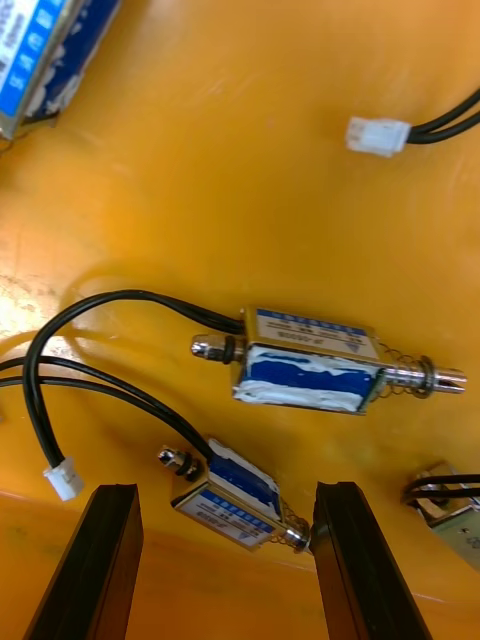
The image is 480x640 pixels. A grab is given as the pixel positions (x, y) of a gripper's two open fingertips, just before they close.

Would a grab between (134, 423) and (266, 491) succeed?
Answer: No

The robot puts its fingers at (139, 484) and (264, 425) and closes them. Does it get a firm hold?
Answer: Yes

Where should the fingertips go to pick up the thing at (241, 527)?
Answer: [[130, 476], [255, 424]]

